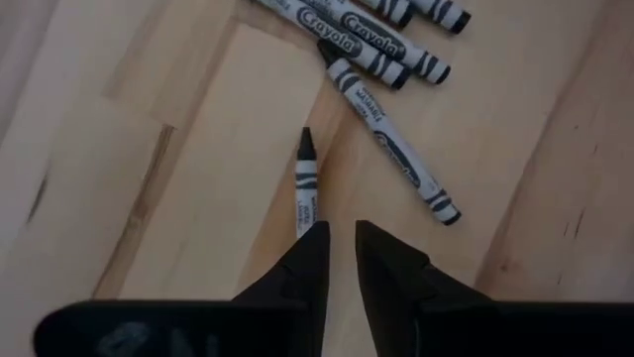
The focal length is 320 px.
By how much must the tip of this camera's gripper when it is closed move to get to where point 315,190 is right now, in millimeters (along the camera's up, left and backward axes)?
(15, 12, -23)

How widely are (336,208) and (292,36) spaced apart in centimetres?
7.5

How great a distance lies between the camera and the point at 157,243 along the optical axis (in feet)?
0.449

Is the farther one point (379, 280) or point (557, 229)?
point (557, 229)

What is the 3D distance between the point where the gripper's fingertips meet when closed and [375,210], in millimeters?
33

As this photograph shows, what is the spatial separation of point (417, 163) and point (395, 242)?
0.056 metres

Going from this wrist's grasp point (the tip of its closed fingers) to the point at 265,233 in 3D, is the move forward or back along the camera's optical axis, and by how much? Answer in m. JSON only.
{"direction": "forward", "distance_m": 0.028}

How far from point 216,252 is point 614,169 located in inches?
7.02

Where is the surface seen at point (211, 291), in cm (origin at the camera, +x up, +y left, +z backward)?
(-4.7, 4.7, -13.8)

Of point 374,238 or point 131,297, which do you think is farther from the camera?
point 131,297

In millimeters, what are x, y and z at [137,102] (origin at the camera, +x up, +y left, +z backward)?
(33, 76, -134)

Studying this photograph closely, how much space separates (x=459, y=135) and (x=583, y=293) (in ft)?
0.301

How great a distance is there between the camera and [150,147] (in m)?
0.135

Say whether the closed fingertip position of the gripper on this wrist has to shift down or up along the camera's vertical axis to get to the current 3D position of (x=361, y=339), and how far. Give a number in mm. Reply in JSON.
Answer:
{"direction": "down", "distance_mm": 51}

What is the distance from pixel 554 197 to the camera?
0.140 m

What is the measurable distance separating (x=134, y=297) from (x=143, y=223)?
3.3cm

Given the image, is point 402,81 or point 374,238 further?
point 402,81

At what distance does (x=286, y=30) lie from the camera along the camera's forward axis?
5.27 inches

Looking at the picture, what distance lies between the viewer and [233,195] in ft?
0.448

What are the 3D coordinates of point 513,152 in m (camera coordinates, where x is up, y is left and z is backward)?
(0.013, -0.085, -0.139)

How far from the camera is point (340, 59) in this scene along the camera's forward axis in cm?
13.1

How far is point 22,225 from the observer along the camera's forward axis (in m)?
0.135

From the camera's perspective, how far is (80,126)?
0.134 metres

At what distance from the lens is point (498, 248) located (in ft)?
0.462

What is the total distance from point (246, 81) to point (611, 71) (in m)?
0.158
